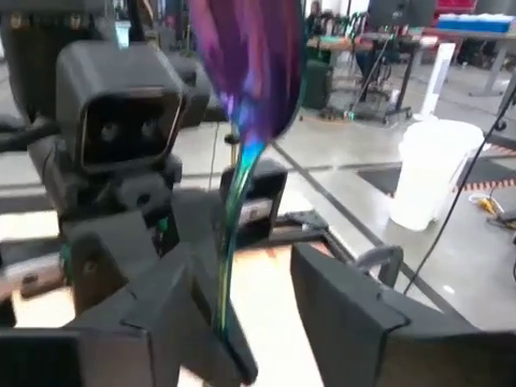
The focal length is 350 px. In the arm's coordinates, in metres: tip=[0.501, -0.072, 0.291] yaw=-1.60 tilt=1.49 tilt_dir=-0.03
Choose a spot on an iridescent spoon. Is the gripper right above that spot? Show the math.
Iridescent spoon: at (251, 75)
Where the gripper would land: (247, 255)
Error right in the picture ≈ -0.003 m
Error up in the picture ≈ -0.001 m
Picture right, in the arm's axes = (cos(yaw), sin(yaw)) = (cos(-1.60), sin(-1.60)) = (-0.029, -1.000)
Picture up, in the arm's axes = (-sin(yaw), cos(yaw)) = (1.000, -0.029)
Move = error right × picture right + error up × picture up = -0.003 × (-0.029, -1.000) + (-0.001) × (1.000, -0.029) = (-0.001, 0.003) m
New position = tip + move = (0.501, -0.072) + (-0.001, 0.003) = (0.500, -0.069) m
Length of the move = √((-0.001)² + 0.003²) = 0.003 m
Lined up (within 0.02 m)? 0.003 < 0.02, so yes
